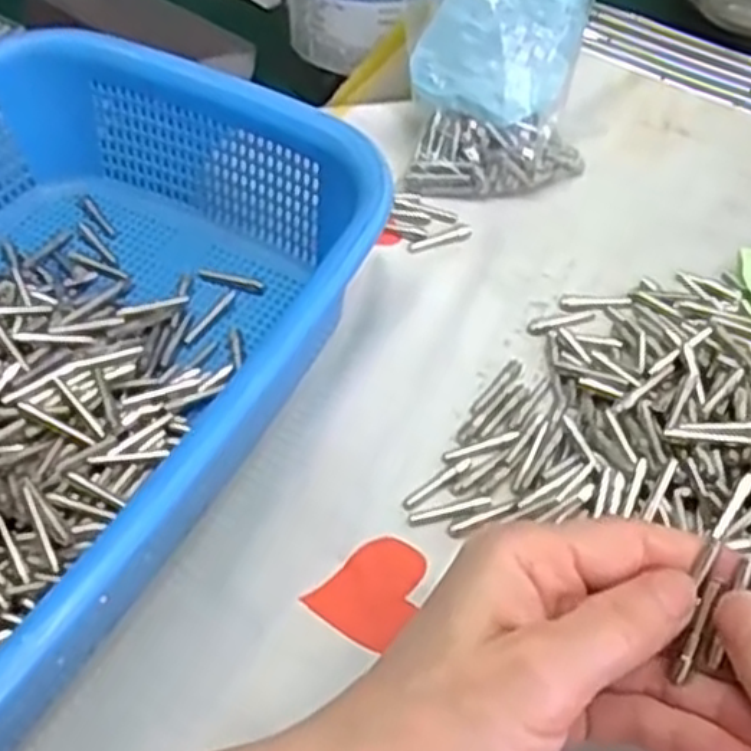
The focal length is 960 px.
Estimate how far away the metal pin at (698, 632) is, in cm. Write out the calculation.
Edges: (717, 581), (675, 684)
Physical size ≈ 2.9 cm
Size in pixels = √((717 - 675)² + (684 - 581)²) = 111 px
Distance = focal length × physical size / size in pixels = 960 × 2.9 / 111 = 25.1 cm
